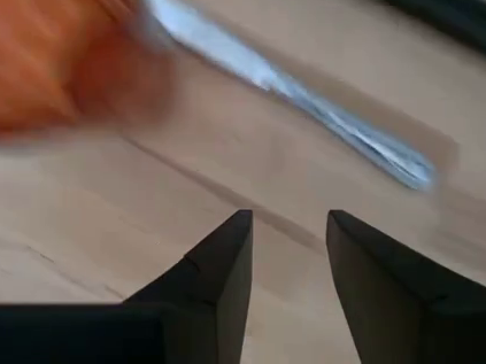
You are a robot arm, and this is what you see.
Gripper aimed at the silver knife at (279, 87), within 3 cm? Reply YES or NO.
YES.
